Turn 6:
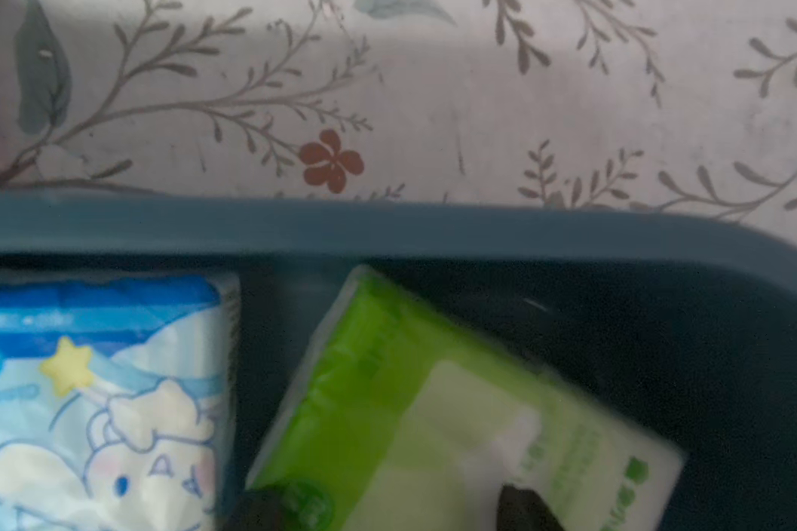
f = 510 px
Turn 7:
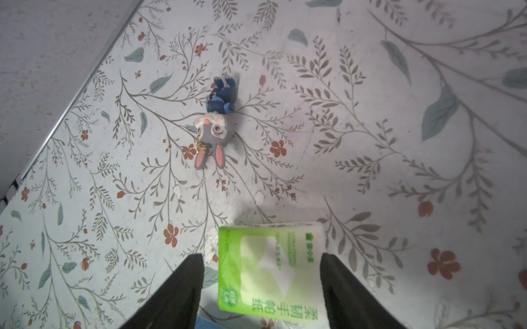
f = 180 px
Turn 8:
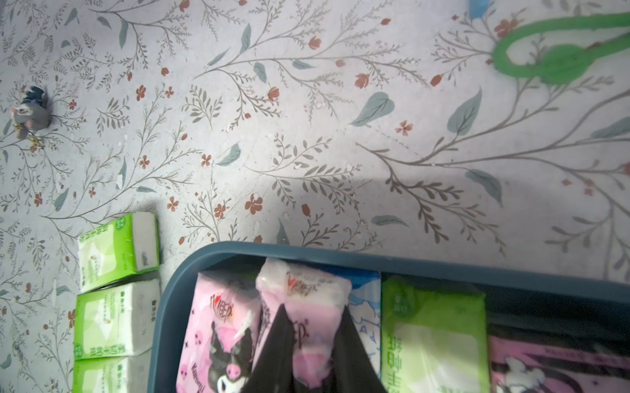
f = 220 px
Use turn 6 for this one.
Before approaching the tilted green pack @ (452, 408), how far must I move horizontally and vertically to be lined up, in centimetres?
1.1 centimetres right and 2.2 centimetres up
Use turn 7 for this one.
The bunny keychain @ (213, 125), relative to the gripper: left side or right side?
left
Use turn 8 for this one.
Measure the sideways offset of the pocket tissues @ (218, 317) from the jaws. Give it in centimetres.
5.1 centimetres left
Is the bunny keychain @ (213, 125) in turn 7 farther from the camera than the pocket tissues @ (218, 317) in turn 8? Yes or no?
yes
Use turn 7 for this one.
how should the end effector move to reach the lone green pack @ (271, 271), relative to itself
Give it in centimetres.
0.6 centimetres right, 2.1 centimetres down and 1.2 centimetres forward
